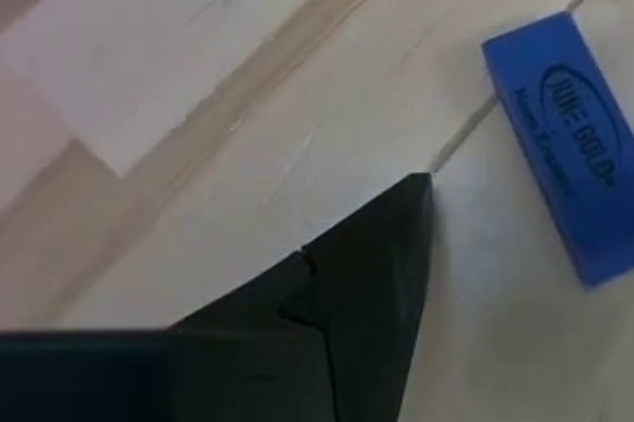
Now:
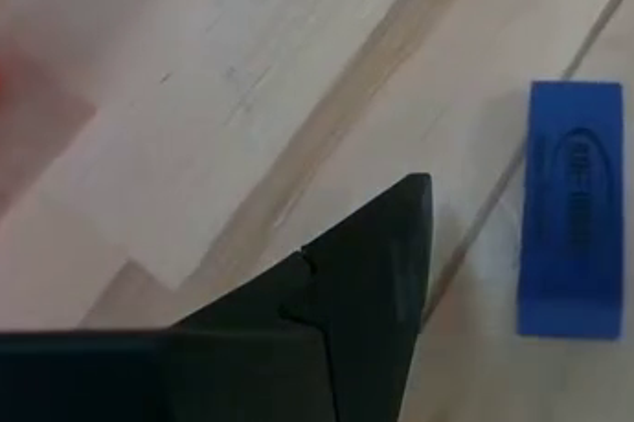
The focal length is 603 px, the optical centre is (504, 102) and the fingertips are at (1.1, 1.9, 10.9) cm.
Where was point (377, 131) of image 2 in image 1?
[356, 47]
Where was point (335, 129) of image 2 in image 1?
[312, 39]
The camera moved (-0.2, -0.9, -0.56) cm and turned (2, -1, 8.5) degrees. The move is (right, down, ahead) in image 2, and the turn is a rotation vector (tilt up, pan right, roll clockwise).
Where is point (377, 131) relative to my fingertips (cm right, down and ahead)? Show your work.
Match in image 1: (356, 47)
Lens distortion: small
Corrected for the turn = (356, 47) rotated by (-2, 1, -8.5) degrees = (362, 90)
Parallax in y = 90 - 131 = -41 px
Pixels from centre = 90 - 102 = -12 px
Depth = (focal length * move down - pixels from centre * move ahead) / parallax = (603 * (-0.9) - (-12) * (-0.56)) / (-41) = (-542.7 - 6.72) / (-41) = -549.42 / (-41) = 13.4 cm
Right of the camera = (x - centre x) * depth / focal length = (377 - 504) * 13.4 / 603 = -2.8 cm
Down from the camera = (y - centre y) * depth / focal length = (131 - 102) * 13.4 / 603 = 0.6 cm
From the fingertips = (right, down, depth) - fingertips = (-2.8, 0.6, 13.4) - (1.1, 1.9, 10.9) = (-3.9, -1.3, 2.5) cm
Between the fingers? no
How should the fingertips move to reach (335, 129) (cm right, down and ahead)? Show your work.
Match in image 1: (312, 39)
Lens distortion: small
Corrected for the turn = (312, 39) rotated by (-2, 1, -8.5) degrees = (318, 88)
Parallax in y = 88 - 129 = -41 px
Pixels from centre = 88 - 102 = -14 px
Depth = (focal length * move down - pixels from centre * move ahead) / parallax = (603 * (-0.9) - (-14) * (-0.56)) / (-41) = (-542.7 - 7.84) / (-41) = -550.54 / (-41) = 13.4 cm
Right of the camera = (x - centre x) * depth / focal length = (335 - 504) * 13.4 / 603 = -3.8 cm
Down from the camera = (y - centre y) * depth / focal length = (129 - 102) * 13.4 / 603 = 0.6 cm
From the fingertips = (right, down, depth) - fingertips = (-3.8, 0.6, 13.4) - (1.1, 1.9, 10.9) = (-4.9, -1.3, 2.5) cm
Between the fingers? no
